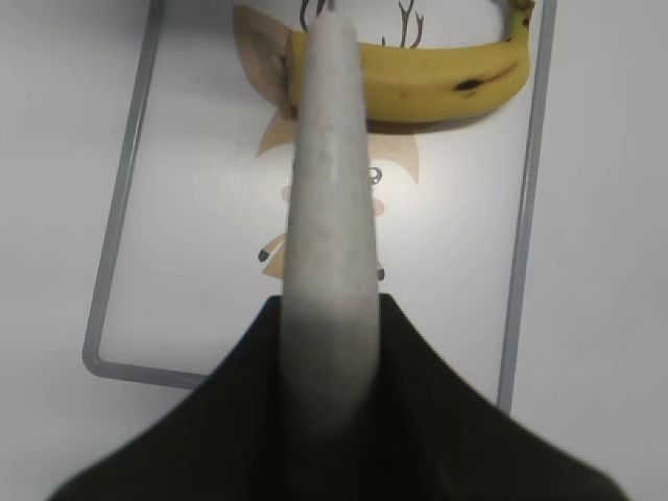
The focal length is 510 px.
Input: how far away is the point at [246, 405] from the point at [169, 309]
In centimetres, please. Use a full sentence.
Output: The point at [169, 309] and the point at [246, 405] sit about 20.9 centimeters from each other.
Input: How much distance separates the camera from the point at [199, 79]? In centimetres, please. Use a full sentence.
Output: From the viewpoint of this photo, the point at [199, 79] is 28.2 centimeters away.
Input: What distance is the point at [246, 405] from the camera at? In centimetres, please. Use a full sentence.
Output: In camera coordinates, the point at [246, 405] has a depth of 7.6 centimeters.
Input: Check whether the distance from the camera to the point at [296, 61] is below 10 centimeters. Return a boolean.
Output: false
Input: distance the point at [456, 185] and the point at [293, 460]
In centimetres, please. Use a full sentence.
Output: In the real scene, the point at [456, 185] and the point at [293, 460] are separated by 22.3 centimeters, point to point.
